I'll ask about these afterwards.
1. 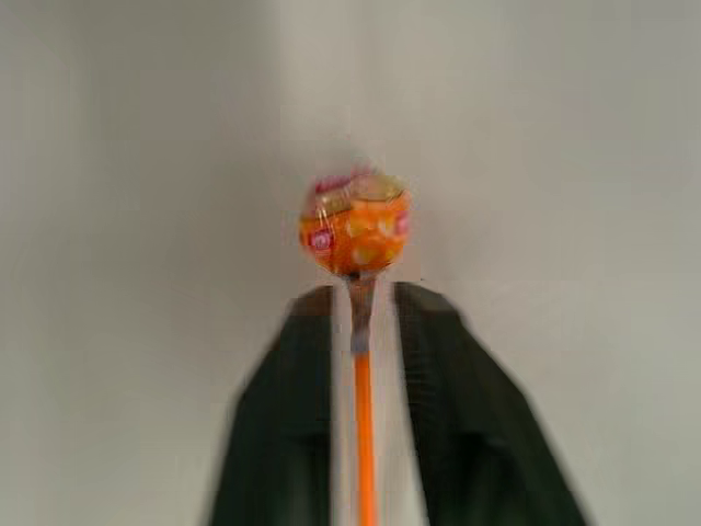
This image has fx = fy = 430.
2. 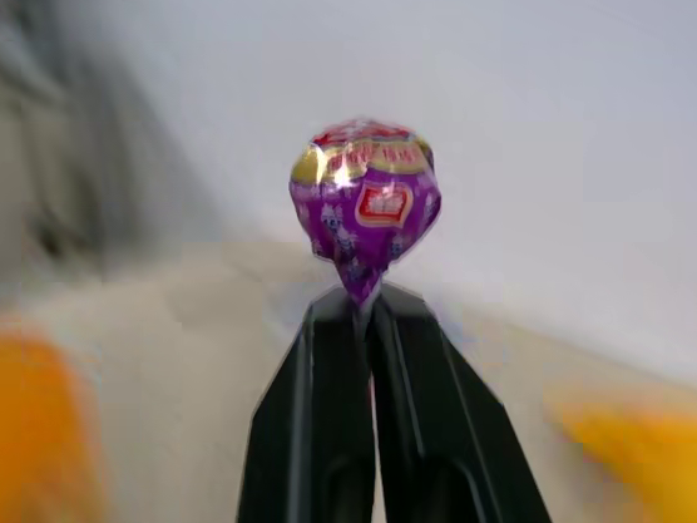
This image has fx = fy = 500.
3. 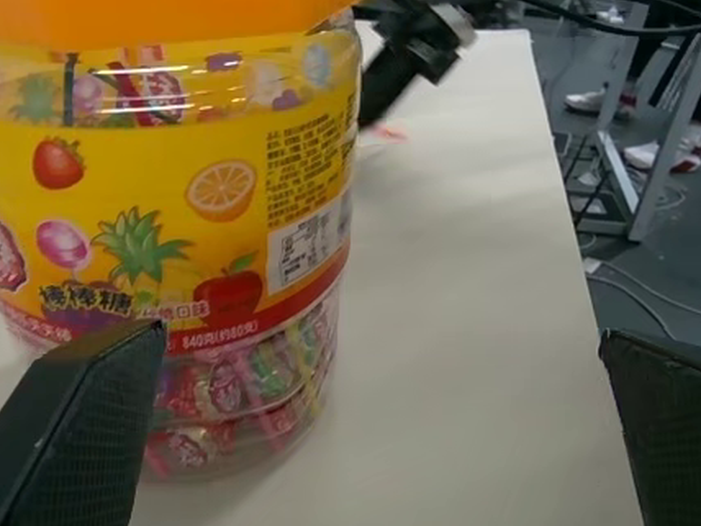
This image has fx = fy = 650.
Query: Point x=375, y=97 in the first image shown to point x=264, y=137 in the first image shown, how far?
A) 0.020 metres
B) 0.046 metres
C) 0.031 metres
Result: C
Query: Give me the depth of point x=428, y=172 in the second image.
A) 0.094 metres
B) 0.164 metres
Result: A
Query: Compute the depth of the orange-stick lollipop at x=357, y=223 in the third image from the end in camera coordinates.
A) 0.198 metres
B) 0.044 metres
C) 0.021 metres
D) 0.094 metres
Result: D
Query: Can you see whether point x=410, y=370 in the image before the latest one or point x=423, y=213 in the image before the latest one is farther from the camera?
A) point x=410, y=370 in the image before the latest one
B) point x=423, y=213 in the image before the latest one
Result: B
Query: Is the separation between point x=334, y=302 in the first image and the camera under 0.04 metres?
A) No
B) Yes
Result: A
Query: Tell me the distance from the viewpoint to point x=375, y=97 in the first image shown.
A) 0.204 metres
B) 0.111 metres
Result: B
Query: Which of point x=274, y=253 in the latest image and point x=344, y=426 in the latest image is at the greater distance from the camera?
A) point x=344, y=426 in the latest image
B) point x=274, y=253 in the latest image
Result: A
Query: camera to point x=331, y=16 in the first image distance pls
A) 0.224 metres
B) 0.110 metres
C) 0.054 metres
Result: B
